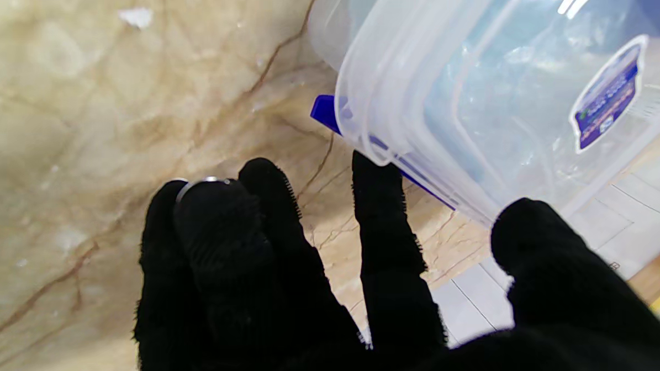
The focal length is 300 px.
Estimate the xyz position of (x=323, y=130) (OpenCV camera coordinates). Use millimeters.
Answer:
(-4, -29, 158)

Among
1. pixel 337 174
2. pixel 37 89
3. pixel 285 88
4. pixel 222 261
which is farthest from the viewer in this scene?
pixel 337 174

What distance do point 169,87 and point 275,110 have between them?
0.044m

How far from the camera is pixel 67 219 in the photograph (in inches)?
4.83

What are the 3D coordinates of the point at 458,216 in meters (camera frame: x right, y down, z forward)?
(0.126, 0.030, 0.297)

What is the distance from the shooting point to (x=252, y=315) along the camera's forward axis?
0.205 feet

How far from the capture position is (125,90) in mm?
106

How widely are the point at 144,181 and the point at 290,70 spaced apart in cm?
8.0

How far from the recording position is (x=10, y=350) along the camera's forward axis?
0.146m

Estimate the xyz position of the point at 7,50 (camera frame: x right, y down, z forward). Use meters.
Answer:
(-0.096, -0.040, 0.086)

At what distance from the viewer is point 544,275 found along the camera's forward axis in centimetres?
6.8

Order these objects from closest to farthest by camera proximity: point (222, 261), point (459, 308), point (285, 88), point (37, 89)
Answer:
point (222, 261) < point (37, 89) < point (285, 88) < point (459, 308)

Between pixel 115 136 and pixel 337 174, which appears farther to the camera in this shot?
pixel 337 174

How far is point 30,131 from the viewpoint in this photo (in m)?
0.100

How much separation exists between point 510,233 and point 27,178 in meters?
0.162

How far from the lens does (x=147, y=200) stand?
13.5 cm

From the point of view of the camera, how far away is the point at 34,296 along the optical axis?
0.445 ft

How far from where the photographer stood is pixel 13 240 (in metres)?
0.117

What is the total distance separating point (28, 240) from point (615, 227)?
0.647 metres

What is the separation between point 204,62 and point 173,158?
4.3 cm

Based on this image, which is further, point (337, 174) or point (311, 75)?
point (337, 174)

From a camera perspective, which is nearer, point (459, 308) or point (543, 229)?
point (543, 229)
